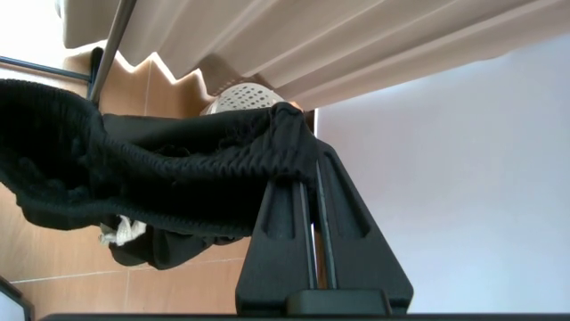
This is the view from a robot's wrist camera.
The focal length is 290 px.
Which has the larger depth value, the point at (390, 117) or the point at (321, 114)?
=> Ranking the point at (390, 117) and the point at (321, 114) by depth, the farther comes out as the point at (321, 114).
Need to know if the point at (150, 27) is further from the camera than the point at (171, 302). (yes/no)
=> No.
When you look at this photo, can you tell me which of the two, the point at (402, 146) or the point at (489, 210), is positioned farther away from the camera that took it?
=> Out of the point at (402, 146) and the point at (489, 210), the one further from the camera is the point at (402, 146).
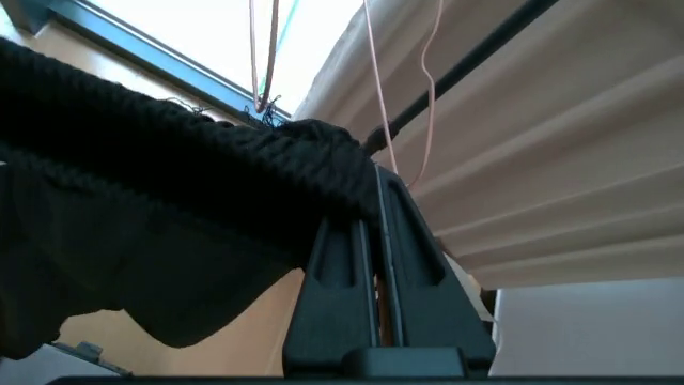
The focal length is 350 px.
Which has the larger depth value, the point at (490, 267) or the point at (437, 165)?
=> Ranking the point at (490, 267) and the point at (437, 165) by depth, the farther comes out as the point at (490, 267).
Need to know if the point at (220, 363) is further from the camera than the point at (485, 279). (yes/no)
=> No.
When you look at this photo, can you tell me which of the two, the point at (600, 368) or the point at (602, 52), is positioned farther away from the camera that took it?
=> Out of the point at (600, 368) and the point at (602, 52), the one further from the camera is the point at (600, 368).
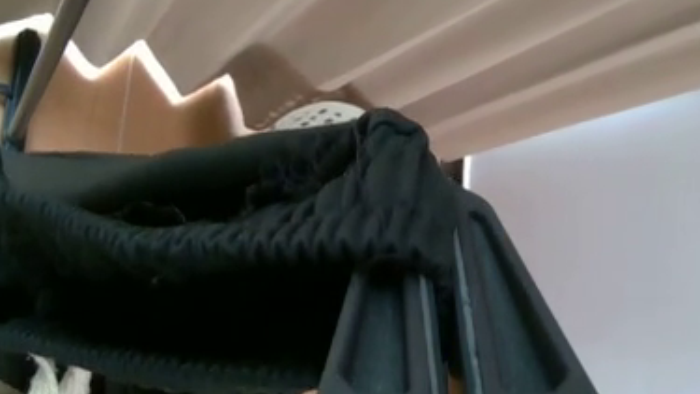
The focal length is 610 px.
When you look at this photo, can you tell me which of the two, the point at (639, 142) or the point at (374, 90), is positioned farther away from the camera that took it?
=> Out of the point at (639, 142) and the point at (374, 90), the one further from the camera is the point at (639, 142).
